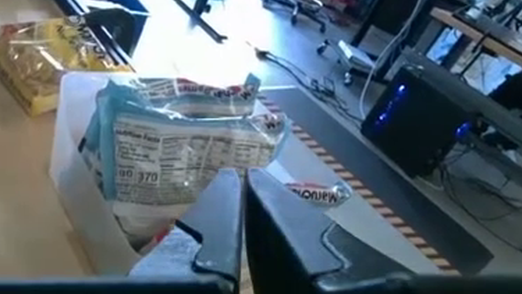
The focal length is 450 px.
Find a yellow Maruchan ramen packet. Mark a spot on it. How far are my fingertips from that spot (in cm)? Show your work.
Where the fingertips would meet: at (249, 185), depth ≈ 10.9 cm
Yellow Maruchan ramen packet: at (36, 50), depth ≈ 43.5 cm
Ahead = object depth − fingertip depth = 43.5 − 10.9 = 32.6 cm
Right of the fingertips ≈ -17.3 cm
Down from the fingertips ≈ -7.4 cm
Total distance = √(ahead² + right² + down²) = √(32.6² + (-17.3)² + (-7.4)²) = 37.6 cm
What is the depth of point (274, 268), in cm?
7.6
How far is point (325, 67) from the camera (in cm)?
362.4
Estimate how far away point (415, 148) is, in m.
2.65
